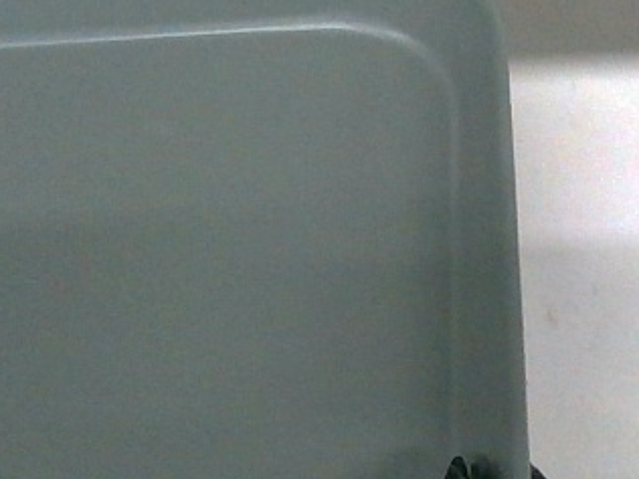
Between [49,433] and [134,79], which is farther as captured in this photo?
[134,79]

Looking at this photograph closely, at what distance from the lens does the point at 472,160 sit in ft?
0.426

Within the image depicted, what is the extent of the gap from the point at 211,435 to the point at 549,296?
10.3 centimetres

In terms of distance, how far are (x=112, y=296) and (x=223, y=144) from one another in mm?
33

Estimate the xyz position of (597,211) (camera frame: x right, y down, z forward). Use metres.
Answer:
(0.073, -0.008, 0.209)

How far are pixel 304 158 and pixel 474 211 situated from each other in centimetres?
3.2

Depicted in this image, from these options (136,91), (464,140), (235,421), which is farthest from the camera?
(136,91)

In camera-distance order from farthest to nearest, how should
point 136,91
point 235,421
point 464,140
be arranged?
point 136,91
point 464,140
point 235,421

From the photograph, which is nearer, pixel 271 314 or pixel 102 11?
pixel 271 314

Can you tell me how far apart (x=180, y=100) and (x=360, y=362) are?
64mm

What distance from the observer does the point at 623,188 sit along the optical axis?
0.214 m

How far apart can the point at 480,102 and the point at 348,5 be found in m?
0.035

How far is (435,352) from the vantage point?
0.115 metres

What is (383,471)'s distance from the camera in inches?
4.14

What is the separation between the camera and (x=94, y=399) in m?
0.121

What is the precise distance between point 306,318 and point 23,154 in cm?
6.5

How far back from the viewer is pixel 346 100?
14.6cm

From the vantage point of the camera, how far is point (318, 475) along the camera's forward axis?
107mm

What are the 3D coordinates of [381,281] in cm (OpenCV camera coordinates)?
(1.0, 0.6, 12.3)

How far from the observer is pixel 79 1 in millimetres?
161

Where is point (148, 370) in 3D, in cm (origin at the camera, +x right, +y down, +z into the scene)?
(-2.5, 2.0, 12.2)

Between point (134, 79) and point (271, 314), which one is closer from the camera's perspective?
point (271, 314)

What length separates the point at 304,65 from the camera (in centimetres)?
15.1
